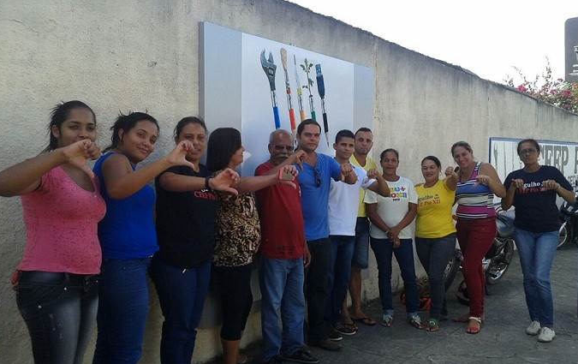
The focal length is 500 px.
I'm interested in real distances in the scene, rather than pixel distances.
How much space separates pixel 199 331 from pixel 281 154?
1.46 metres

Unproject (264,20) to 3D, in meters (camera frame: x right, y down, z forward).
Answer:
(-0.21, -1.35, 4.20)

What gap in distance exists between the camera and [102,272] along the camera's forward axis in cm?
254

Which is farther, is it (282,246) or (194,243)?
(282,246)

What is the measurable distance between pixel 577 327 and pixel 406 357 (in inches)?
79.2

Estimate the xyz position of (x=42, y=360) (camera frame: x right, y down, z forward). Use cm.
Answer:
(-108, 78, 219)

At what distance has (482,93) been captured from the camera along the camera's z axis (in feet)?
25.4

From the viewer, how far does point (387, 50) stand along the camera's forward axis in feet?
18.9

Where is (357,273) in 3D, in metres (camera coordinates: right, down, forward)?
(0.68, 0.91, 4.96)

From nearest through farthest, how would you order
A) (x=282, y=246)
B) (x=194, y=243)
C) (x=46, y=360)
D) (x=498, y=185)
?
(x=46, y=360) → (x=194, y=243) → (x=282, y=246) → (x=498, y=185)

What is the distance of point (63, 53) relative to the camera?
113 inches

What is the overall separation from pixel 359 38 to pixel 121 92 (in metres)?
2.97

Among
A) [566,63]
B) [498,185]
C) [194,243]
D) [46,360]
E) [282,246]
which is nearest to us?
[46,360]

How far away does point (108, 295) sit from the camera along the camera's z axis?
8.35 feet

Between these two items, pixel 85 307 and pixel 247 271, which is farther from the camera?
pixel 247 271

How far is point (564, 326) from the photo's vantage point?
195 inches

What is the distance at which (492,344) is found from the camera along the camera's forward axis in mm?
4473

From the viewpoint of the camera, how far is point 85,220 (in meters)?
2.33

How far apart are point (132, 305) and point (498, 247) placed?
4990 mm

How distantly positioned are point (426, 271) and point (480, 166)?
45.8 inches

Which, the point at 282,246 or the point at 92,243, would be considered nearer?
the point at 92,243

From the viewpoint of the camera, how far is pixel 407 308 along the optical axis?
5008 mm

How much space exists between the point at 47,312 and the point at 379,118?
14.0 feet
